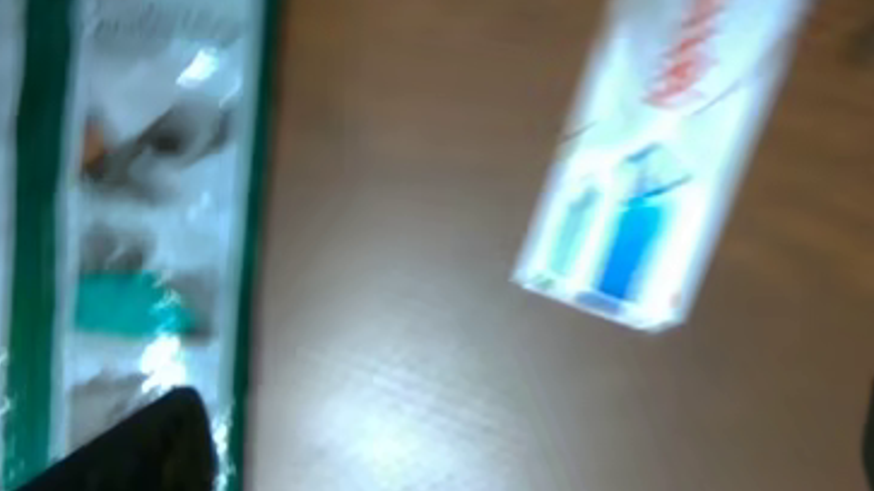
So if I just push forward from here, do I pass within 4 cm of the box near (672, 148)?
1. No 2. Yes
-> 1
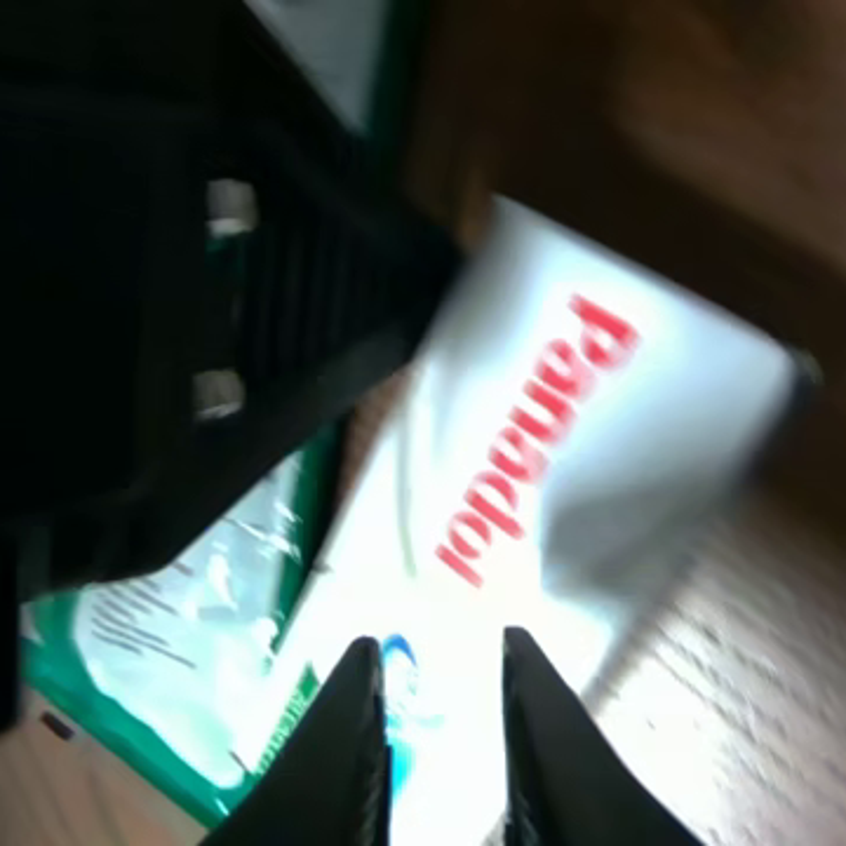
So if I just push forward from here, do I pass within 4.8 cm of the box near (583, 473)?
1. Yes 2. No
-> 1
